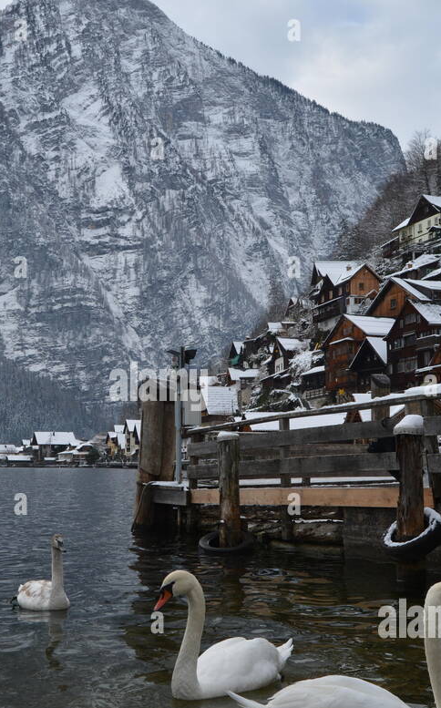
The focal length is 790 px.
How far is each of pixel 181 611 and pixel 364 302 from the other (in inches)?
2482

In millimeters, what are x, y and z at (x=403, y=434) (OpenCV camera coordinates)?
(2652, 1186, 11661)

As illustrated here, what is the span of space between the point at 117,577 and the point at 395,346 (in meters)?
42.9

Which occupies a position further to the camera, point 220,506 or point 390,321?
point 390,321

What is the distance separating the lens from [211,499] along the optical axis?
60.2 feet

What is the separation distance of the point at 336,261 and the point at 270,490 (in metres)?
66.7

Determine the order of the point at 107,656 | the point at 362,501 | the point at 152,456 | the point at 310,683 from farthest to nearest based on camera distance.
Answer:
the point at 152,456 > the point at 362,501 > the point at 107,656 > the point at 310,683

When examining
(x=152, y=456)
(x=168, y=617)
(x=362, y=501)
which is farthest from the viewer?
(x=152, y=456)

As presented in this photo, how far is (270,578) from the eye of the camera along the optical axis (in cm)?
1423

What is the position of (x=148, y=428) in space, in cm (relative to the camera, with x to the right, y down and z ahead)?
(-187, 194, 2017)

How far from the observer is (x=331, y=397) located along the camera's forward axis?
61.4 metres

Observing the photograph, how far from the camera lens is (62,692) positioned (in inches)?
296

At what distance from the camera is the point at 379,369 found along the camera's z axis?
57.2 meters

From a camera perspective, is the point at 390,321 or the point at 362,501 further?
the point at 390,321

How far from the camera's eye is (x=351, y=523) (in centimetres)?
1501

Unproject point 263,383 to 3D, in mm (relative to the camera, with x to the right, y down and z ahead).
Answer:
(4091, 2874, 75818)

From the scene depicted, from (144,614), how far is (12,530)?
17.2m

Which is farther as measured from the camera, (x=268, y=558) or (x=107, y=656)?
(x=268, y=558)

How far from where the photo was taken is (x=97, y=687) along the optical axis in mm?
7661

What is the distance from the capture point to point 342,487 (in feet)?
51.8

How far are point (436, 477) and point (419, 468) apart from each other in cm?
144

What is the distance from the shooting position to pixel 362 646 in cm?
908

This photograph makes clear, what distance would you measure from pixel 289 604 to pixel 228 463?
484 centimetres
